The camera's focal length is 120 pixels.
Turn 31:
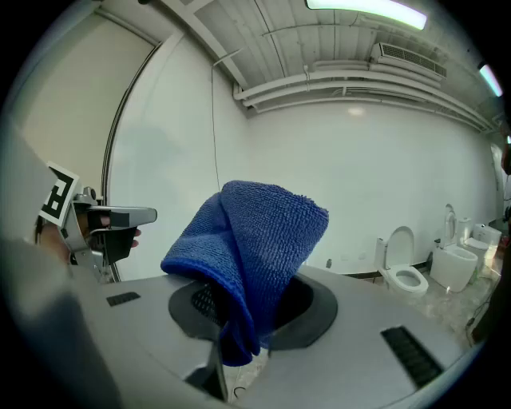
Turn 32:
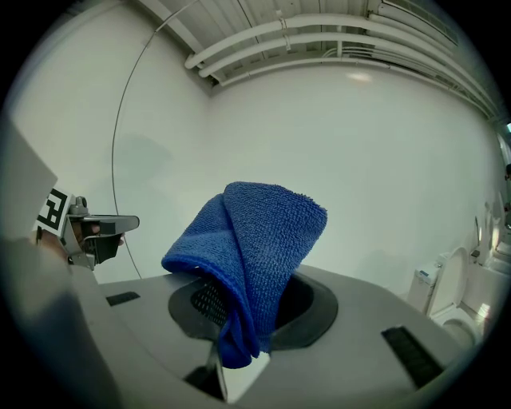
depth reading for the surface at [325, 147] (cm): 75.4
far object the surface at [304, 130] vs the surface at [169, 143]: surface at [304, 130]
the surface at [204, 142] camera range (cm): 103.5
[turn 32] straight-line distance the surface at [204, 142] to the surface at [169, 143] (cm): 41.3
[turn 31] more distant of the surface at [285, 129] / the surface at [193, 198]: surface at [285, 129]
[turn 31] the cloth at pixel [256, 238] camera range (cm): 7.7
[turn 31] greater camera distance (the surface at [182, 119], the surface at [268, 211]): surface at [182, 119]
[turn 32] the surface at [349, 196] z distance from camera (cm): 70.4
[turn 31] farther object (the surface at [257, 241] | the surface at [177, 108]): surface at [177, 108]
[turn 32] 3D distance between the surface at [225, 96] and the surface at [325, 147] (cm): 116.3
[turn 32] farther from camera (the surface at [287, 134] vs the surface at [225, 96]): surface at [225, 96]
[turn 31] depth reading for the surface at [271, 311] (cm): 7.0
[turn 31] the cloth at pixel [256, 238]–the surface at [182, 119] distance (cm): 97.0
